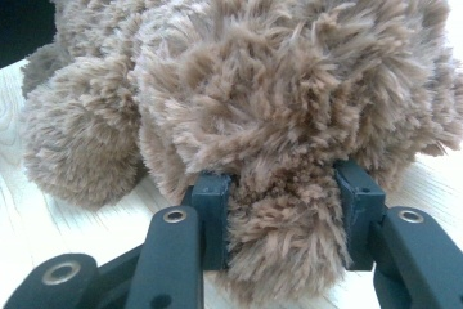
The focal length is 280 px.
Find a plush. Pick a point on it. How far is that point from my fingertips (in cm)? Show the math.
Where the fingertips would meet: at (273, 170), depth ≈ 11.2 cm
Plush: at (282, 193), depth ≈ 8.2 cm
Forward = object depth - fingertip depth = 8.2 - 11.2 = -3.0 cm
Right of the fingertips ≈ 0.0 cm
Down from the fingertips ≈ 0.5 cm
Total distance = √(forward² + right² + down²) = √((-3.0)² + 0.0² + 0.5²) = 3.0 cm
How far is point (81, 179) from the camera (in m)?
0.161
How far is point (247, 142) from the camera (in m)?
0.078
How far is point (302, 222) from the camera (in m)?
0.080
